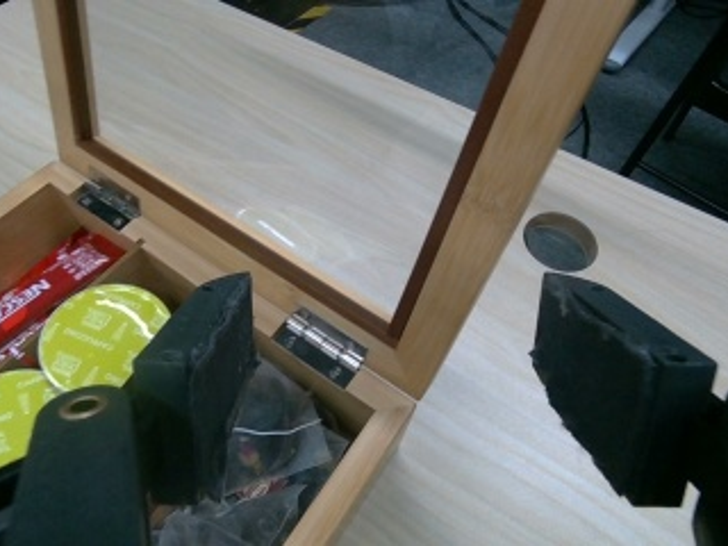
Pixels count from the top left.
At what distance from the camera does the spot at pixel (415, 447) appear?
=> 26.2 cm from the camera.
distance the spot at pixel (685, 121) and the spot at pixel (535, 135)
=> Somewhere around 152.6 cm.
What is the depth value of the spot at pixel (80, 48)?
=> 21.8 cm from the camera.
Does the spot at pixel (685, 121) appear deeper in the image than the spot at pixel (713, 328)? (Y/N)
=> Y
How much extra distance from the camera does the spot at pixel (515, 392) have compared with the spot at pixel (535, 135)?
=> By about 15.0 cm.
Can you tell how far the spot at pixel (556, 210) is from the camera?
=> 35.4 cm or so.
